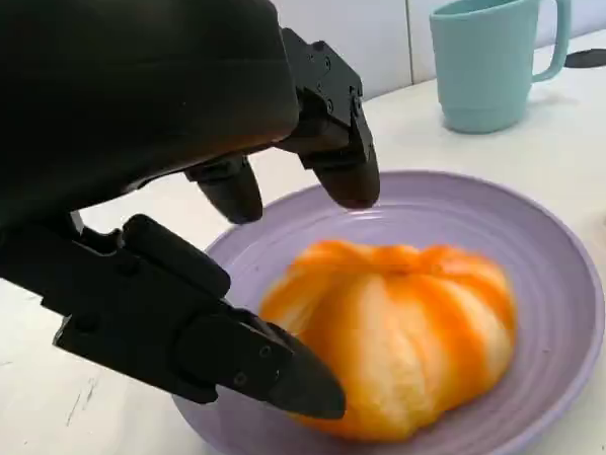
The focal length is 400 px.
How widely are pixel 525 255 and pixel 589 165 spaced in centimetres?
12.6

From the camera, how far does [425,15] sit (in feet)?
1.444

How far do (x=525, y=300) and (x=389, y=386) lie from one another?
0.093 m

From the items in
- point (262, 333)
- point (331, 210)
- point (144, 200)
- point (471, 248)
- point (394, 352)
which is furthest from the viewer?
point (144, 200)

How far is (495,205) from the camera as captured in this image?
0.226 meters

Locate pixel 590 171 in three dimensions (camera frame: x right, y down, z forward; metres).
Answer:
(0.194, -0.038, 0.267)

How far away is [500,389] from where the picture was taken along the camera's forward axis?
0.154m

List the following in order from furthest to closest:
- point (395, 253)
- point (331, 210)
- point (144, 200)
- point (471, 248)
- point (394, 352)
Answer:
point (144, 200)
point (331, 210)
point (471, 248)
point (395, 253)
point (394, 352)

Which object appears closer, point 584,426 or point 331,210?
point 584,426

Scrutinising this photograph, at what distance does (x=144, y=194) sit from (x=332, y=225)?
0.242 metres

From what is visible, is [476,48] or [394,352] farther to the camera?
[476,48]

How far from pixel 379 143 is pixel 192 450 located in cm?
30.0

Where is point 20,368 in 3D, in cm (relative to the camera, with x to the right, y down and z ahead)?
(-17.5, 8.8, 24.4)

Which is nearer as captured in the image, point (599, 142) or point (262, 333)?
point (262, 333)

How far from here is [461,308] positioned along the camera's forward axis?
0.143 metres

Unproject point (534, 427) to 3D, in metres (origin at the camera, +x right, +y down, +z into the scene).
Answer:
(0.070, 0.061, 0.118)

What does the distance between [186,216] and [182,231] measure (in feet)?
0.082

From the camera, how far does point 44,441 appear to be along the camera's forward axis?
0.641ft

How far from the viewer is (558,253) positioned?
0.185 meters

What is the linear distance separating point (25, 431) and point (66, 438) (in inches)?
1.12

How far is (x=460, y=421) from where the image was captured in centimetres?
14.8

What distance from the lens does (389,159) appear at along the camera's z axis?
35.0 centimetres

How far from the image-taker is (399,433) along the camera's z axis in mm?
134
